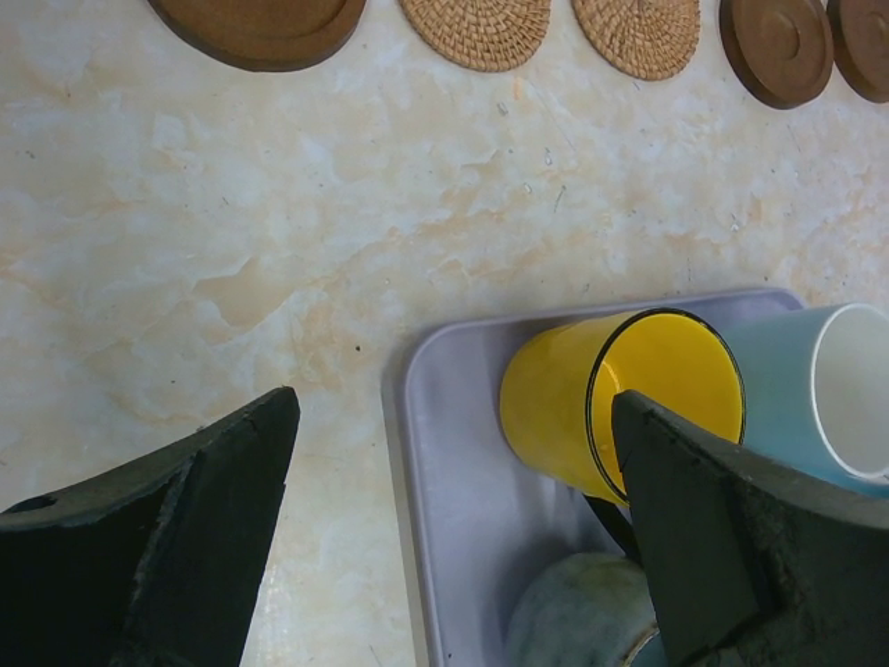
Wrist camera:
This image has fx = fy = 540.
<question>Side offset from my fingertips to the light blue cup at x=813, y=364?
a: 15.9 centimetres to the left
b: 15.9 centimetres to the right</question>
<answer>b</answer>
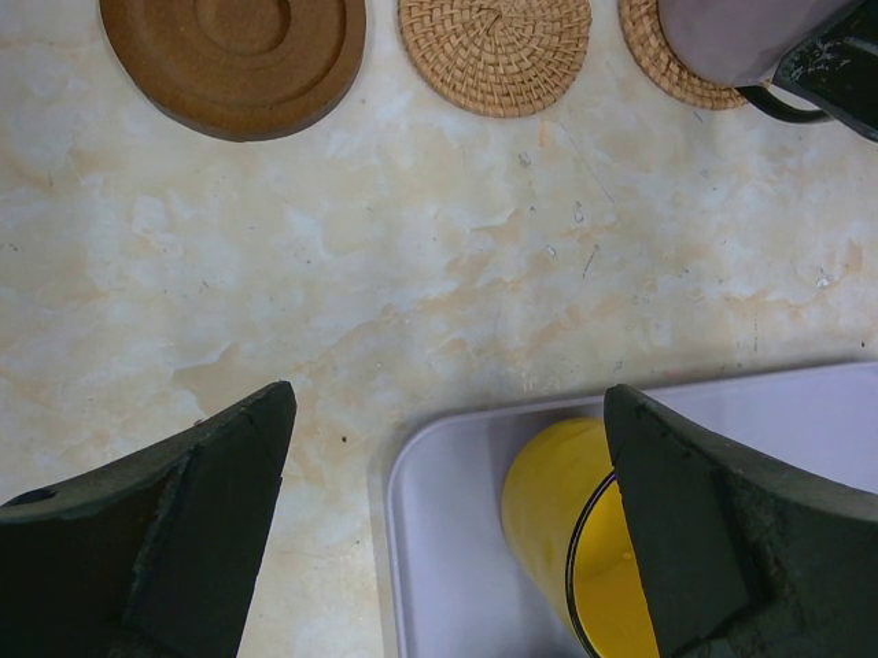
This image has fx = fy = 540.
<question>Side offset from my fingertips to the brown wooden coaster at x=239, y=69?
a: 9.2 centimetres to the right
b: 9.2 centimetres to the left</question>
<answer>b</answer>
